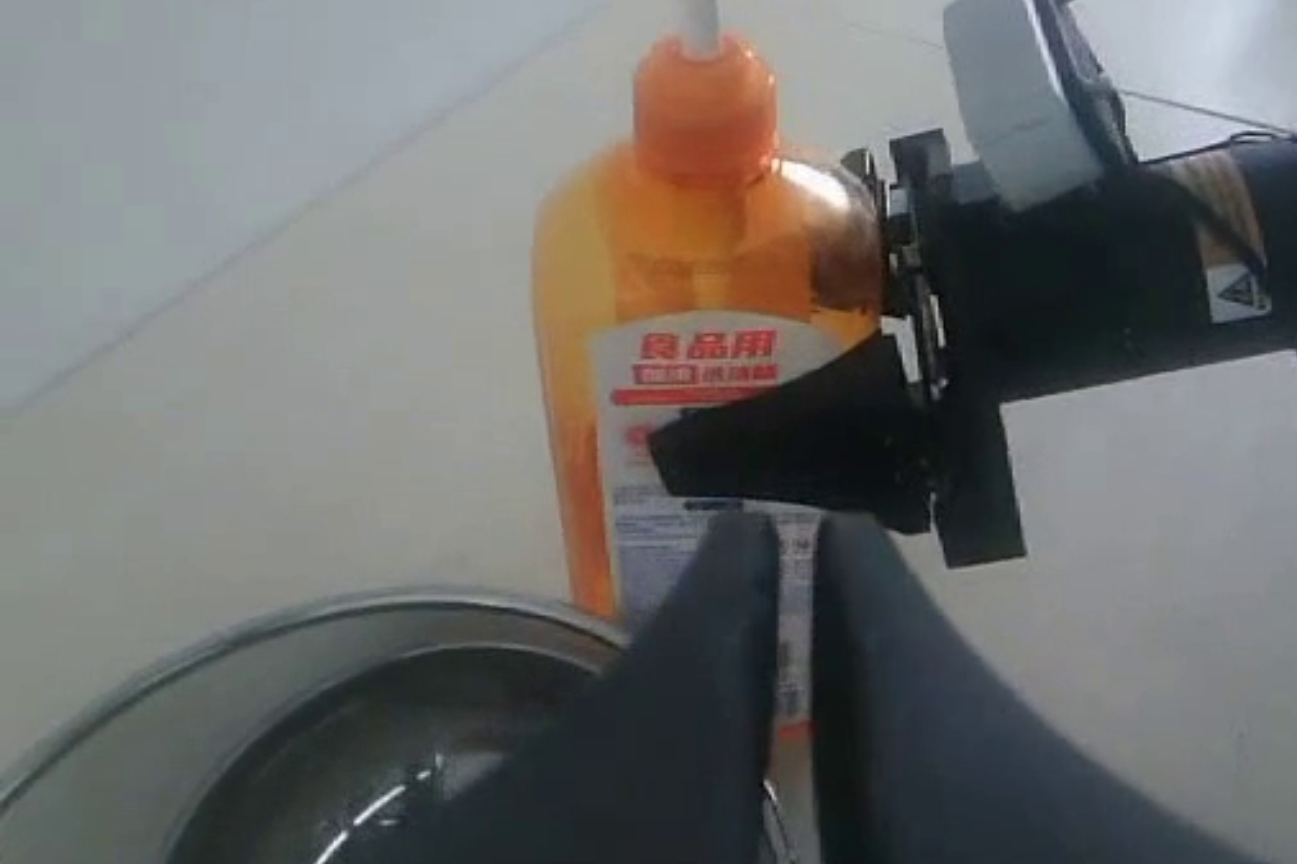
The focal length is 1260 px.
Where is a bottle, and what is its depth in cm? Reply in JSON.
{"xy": [708, 267], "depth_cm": 30.2}
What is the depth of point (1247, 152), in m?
0.31
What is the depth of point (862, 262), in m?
0.31
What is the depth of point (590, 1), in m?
0.82
